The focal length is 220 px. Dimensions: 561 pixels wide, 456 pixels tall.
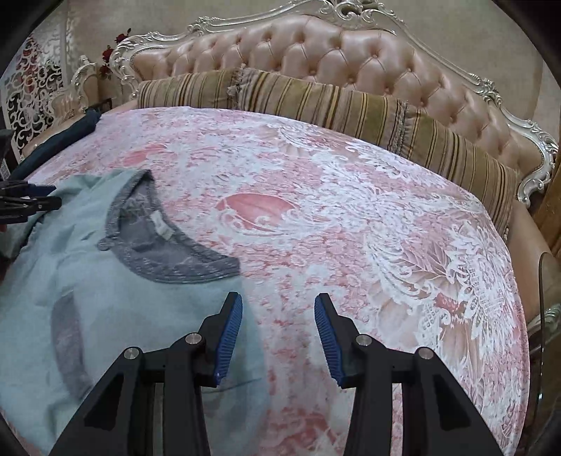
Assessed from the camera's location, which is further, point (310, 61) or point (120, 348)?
point (310, 61)

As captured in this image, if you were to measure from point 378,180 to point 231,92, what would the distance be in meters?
0.606

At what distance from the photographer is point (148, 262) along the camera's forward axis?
14.1 centimetres

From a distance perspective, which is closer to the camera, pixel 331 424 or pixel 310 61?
pixel 331 424

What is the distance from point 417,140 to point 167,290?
2.302ft

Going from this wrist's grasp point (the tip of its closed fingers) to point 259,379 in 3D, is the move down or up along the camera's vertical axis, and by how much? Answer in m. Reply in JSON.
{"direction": "down", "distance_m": 0.047}

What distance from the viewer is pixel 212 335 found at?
0.079 metres

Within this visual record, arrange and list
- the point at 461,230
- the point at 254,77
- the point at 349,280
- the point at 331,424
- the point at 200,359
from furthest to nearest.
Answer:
the point at 254,77, the point at 461,230, the point at 349,280, the point at 331,424, the point at 200,359

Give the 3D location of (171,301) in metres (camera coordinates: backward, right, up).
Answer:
(-0.127, -0.069, -0.039)

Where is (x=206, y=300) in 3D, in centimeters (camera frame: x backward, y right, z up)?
(-13.0, -4.5, -3.7)

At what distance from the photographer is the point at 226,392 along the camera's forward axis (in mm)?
105

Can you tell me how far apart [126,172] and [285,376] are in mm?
271

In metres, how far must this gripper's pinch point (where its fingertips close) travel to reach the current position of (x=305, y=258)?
0.054

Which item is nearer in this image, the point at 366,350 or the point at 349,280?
the point at 366,350

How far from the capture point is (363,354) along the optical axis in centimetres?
6.7

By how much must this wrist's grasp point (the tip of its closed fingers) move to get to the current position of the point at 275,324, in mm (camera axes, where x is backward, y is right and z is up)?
(-8, -2, -18)

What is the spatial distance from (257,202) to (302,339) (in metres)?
0.134

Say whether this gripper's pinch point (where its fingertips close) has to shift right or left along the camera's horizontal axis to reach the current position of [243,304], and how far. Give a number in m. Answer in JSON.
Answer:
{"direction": "left", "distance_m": 0.024}

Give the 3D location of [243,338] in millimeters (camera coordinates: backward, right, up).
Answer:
(-129, -22, -62)

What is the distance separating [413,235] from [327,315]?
16.9cm

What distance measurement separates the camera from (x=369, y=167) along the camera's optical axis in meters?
0.283

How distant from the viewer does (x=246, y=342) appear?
0.127 m

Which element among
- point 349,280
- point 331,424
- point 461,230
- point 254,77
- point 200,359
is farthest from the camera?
point 254,77

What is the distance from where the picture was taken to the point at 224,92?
1.933 feet

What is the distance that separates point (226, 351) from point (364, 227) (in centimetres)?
17.3

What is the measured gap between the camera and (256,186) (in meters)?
0.227

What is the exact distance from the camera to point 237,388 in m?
0.107
